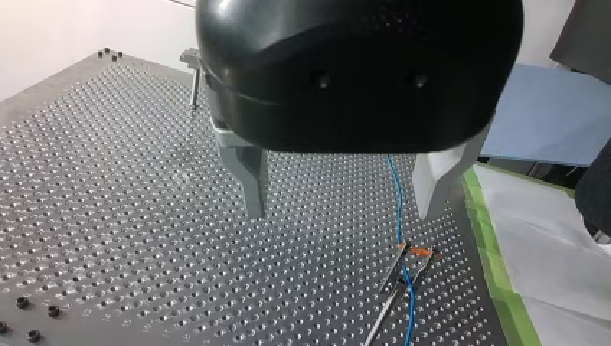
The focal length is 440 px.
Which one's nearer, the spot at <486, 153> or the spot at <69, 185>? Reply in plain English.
The spot at <69, 185> is nearer the lens.
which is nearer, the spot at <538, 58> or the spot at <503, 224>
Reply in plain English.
The spot at <503, 224> is closer to the camera.
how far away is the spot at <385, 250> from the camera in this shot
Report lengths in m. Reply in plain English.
About 0.640 m.
